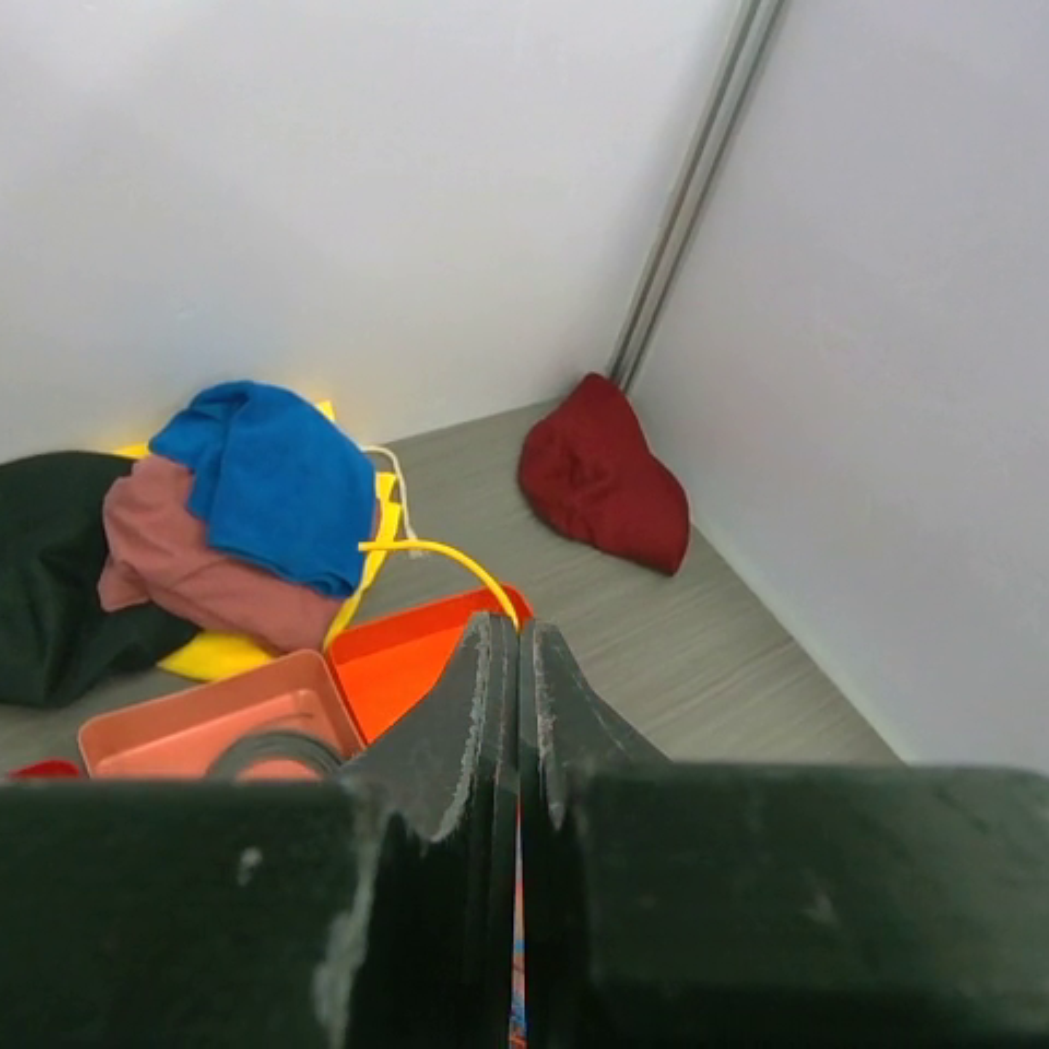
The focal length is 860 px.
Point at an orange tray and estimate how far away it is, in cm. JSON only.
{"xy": [171, 737], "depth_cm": 67.0}
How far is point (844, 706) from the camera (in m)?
0.851
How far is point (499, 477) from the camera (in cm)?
94.8
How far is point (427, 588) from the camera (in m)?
0.827
